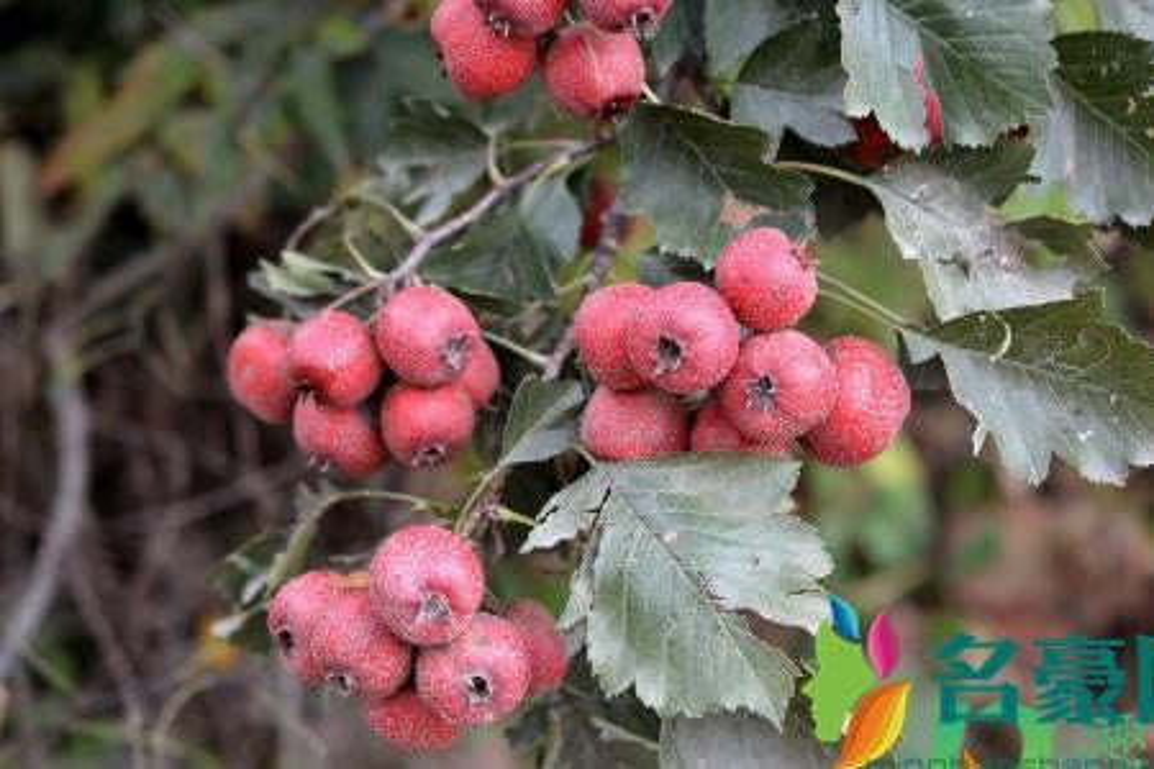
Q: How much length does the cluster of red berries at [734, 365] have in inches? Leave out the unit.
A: 2.3
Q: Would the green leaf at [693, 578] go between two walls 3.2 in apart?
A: Yes
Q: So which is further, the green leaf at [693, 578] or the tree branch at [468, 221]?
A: tree branch
